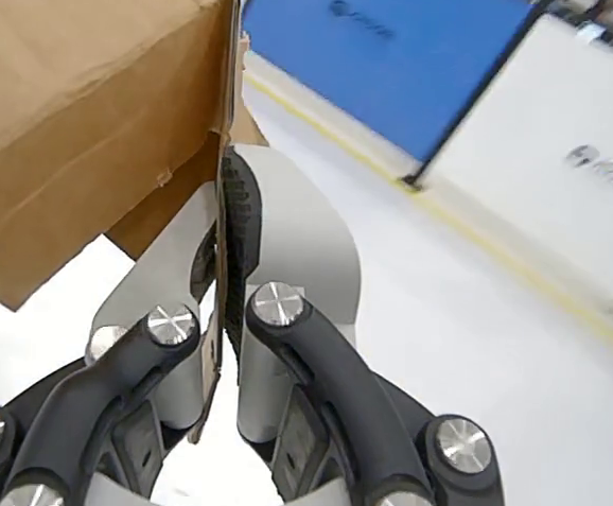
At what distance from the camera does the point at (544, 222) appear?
Maybe 277.4 cm.

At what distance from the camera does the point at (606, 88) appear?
Maybe 239.2 cm.

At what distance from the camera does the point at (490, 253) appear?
Maybe 264.1 cm.

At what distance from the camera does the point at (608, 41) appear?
Maybe 245.7 cm.

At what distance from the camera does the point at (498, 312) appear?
Maybe 223.6 cm.

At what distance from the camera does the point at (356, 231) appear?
Maybe 213.3 cm.

